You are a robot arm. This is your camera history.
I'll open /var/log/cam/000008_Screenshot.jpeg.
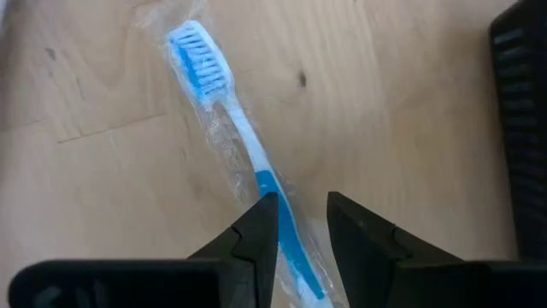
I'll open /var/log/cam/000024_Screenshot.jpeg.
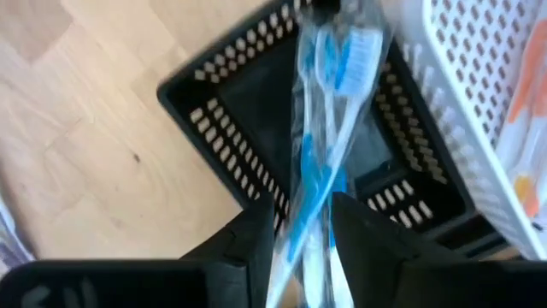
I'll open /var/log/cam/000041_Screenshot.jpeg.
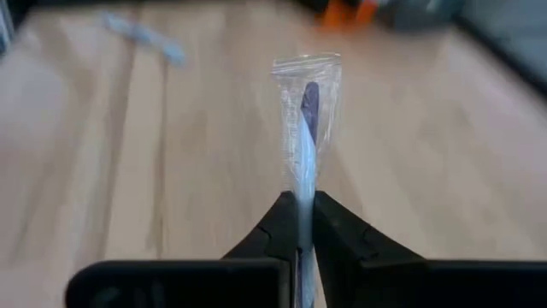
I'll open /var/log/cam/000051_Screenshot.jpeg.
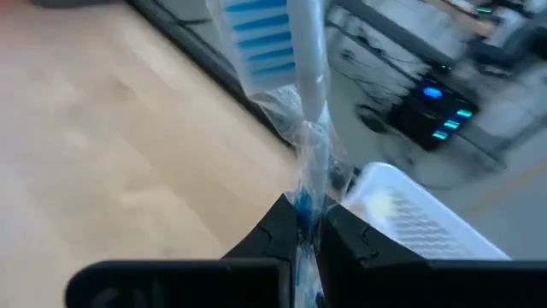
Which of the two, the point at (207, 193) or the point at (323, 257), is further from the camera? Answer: the point at (207, 193)
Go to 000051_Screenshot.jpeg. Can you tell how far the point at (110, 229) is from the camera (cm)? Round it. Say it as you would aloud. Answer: twenty-three centimetres
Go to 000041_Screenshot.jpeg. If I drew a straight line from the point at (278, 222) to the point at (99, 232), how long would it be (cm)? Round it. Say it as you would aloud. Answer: twenty-three centimetres
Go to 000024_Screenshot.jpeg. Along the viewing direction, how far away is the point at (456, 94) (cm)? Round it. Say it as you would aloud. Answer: ten centimetres
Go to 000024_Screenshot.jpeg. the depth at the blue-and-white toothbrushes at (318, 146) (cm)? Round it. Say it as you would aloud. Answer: sixteen centimetres
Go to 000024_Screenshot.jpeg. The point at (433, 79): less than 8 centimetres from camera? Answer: no
